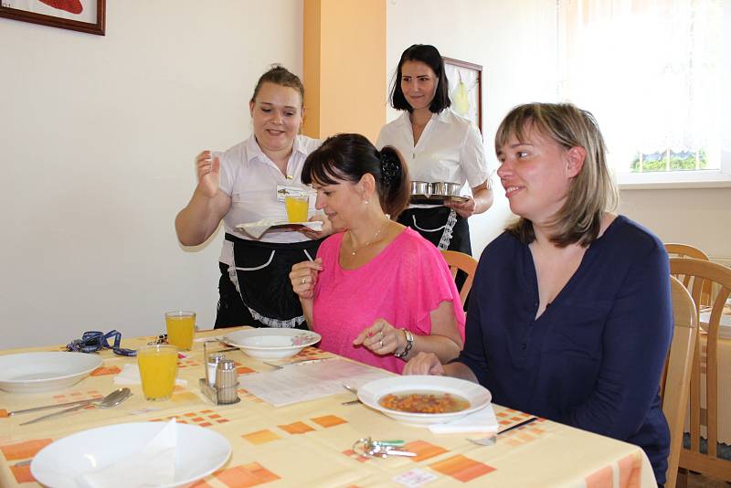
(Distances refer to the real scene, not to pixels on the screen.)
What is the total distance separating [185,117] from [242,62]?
17.8 inches

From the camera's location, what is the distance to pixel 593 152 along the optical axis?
4.49 feet

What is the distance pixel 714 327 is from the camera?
5.47 ft

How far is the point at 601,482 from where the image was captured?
84 centimetres

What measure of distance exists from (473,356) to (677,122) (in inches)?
139

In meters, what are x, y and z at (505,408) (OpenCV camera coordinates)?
(0.26, 0.30, 1.12)

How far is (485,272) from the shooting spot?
152 cm

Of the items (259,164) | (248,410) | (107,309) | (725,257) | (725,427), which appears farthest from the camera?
(725,257)

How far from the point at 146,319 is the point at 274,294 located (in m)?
1.00

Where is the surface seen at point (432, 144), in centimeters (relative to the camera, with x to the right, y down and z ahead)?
(32, -47, 286)

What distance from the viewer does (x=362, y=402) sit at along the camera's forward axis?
1.10 meters

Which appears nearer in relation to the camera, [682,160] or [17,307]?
[17,307]

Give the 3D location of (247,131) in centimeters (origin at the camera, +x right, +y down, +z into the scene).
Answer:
(-63, -60, 321)

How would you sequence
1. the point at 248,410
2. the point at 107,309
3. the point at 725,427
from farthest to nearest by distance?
the point at 107,309
the point at 725,427
the point at 248,410

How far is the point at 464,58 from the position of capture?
4.43m

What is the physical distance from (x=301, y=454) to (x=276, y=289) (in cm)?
133

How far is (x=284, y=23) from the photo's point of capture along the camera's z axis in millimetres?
3309

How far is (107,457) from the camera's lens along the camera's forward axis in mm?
869

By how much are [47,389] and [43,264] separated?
1546 mm

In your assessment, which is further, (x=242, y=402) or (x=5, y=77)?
(x=5, y=77)

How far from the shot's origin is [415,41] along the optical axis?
4031mm

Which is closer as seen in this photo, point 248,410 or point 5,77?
point 248,410

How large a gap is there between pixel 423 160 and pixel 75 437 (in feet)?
7.20
